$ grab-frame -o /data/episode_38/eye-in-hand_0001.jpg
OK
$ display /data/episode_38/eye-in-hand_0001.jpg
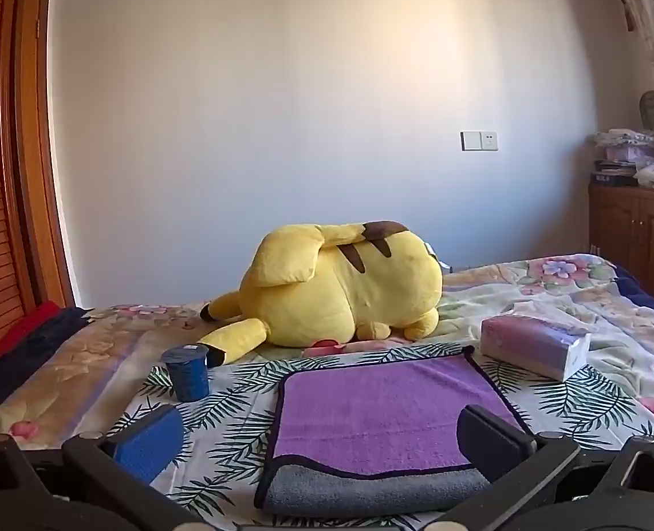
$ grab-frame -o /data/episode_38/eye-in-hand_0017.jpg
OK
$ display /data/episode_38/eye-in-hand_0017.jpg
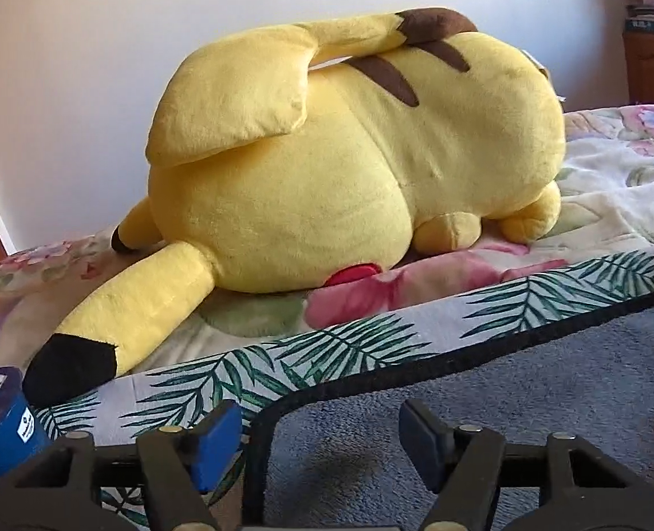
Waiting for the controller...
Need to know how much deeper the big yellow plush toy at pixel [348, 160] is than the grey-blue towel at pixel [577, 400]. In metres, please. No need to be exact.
0.15 meters
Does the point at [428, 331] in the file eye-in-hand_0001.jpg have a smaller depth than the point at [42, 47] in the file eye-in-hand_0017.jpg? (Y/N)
Y
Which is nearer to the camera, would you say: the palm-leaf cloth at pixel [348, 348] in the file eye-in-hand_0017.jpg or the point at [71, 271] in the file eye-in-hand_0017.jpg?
The palm-leaf cloth at pixel [348, 348] in the file eye-in-hand_0017.jpg
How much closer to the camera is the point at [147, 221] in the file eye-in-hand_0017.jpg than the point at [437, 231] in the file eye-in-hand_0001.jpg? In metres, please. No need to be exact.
1.35 meters
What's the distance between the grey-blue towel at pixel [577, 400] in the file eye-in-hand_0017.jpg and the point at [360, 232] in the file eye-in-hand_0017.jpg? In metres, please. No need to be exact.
0.20 meters
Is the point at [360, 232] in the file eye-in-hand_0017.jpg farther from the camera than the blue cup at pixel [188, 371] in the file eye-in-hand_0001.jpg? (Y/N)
N
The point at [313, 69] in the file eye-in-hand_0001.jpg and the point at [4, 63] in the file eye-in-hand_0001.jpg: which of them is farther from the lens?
The point at [313, 69] in the file eye-in-hand_0001.jpg
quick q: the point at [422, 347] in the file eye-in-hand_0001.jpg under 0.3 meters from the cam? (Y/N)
N
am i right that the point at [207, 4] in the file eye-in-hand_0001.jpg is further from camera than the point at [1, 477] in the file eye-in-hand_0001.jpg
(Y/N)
Y
